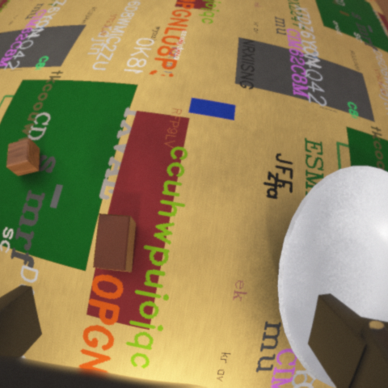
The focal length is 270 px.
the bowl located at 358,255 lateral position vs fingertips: right: 15.3 cm
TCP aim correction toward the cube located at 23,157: left: 13.4 cm, up: 6.9 cm
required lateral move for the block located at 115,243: left
